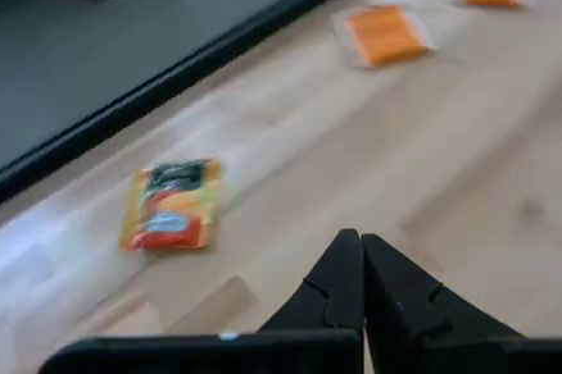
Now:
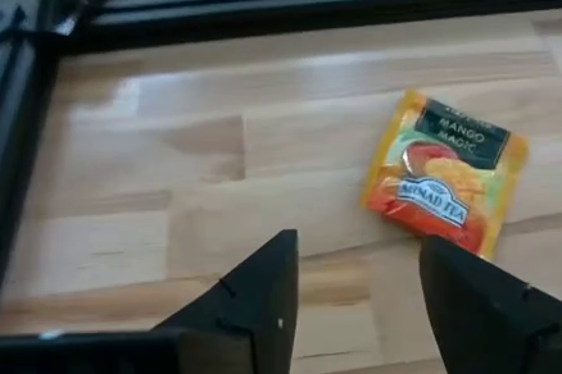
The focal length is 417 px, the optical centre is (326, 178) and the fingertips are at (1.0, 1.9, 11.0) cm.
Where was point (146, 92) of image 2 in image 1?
out of view
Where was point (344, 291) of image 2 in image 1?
[133, 303]
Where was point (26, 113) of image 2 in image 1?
out of view
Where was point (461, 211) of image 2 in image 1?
[185, 220]
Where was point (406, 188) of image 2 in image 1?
[149, 226]
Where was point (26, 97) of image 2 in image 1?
out of view
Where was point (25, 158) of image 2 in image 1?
out of view
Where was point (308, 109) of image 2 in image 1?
[84, 211]
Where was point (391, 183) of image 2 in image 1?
[140, 227]
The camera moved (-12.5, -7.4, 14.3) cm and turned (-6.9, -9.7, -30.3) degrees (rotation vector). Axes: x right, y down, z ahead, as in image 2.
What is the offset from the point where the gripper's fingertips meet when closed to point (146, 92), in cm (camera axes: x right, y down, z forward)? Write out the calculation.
In image 1: out of view, so can't triangulate
Depth by eye ≈ 28.4 cm
Right of the camera = (x − centre x) × depth / focal length = (146 − 326) × 28.4 / 417 = -12.3 cm
Down from the camera = (y − centre y) × depth / focal length = (92 − 178) × 28.4 / 417 = -5.9 cm
Offset = (right, down, depth) − fingertips = (-12.3, -5.9, 28.4) − (1.0, 1.9, 11.0) = (-13.3, -7.8, 17.4) cm
Between the fingers? no
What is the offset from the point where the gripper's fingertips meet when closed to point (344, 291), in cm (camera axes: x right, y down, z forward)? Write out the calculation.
In image 1: (133, 303)
Lens distortion: small
With the camera's turn undone = (133, 303) rotated by (6.9, 9.7, 30.3) degrees = (192, 159)
Shift in x = 192 − 344 = -152 px
Pixels from centre = 192 − 326 = -134 px
Depth = (focal length × move right − pixels from centre × move ahead) / shift = (417 × (-12.5) − (-134) × 14.3) / (-152) = (-5212.5 − (-1916.2)) / (-152) = -3296.3 / (-152) = 21.7 cm
Right of the camera = (x − centre x) × depth / focal length = (344 − 326) × 21.7 / 417 = 0.9 cm
Down from the camera = (y − centre y) × depth / focal length = (291 − 178) × 21.7 / 417 = 5.9 cm
Offset = (right, down, depth) − fingertips = (0.9, 5.9, 21.7) − (1.0, 1.9, 11.0) = (-0.1, 4.0, 10.7) cm
Between the fingers? no
